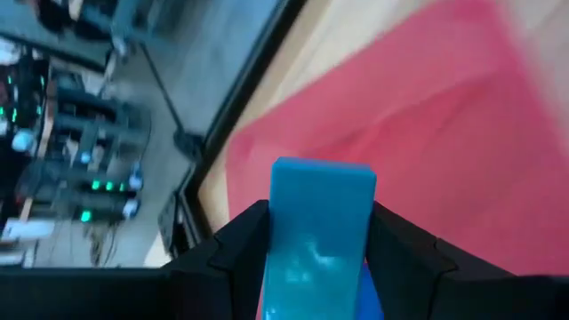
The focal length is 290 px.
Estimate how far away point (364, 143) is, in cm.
21.9
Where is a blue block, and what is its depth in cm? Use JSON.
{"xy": [321, 203], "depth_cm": 9.3}
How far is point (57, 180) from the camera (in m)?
3.40
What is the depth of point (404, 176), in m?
0.19
